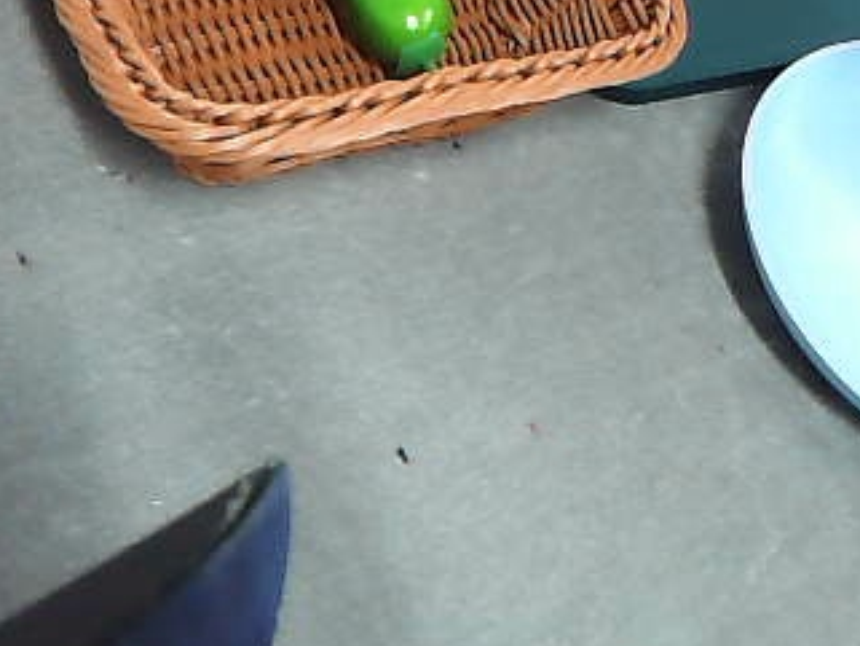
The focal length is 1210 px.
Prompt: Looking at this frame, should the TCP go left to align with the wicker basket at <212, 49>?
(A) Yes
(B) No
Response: A

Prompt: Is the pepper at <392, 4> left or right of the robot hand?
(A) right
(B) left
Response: B

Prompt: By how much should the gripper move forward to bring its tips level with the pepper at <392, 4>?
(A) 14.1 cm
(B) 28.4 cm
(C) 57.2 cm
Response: B

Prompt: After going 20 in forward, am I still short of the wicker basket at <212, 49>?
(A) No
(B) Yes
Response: A

